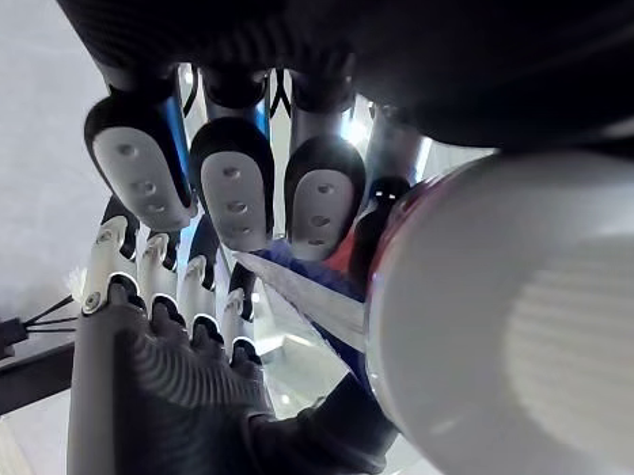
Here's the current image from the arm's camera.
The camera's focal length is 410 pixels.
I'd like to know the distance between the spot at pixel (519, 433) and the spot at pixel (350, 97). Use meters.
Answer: 0.071 m
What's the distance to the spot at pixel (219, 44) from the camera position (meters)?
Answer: 0.070 m
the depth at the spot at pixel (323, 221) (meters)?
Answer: 0.108 m
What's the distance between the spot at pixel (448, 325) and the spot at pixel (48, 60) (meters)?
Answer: 0.500 m
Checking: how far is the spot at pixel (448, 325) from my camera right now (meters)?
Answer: 0.073 m
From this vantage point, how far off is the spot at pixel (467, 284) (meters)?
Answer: 0.071 m
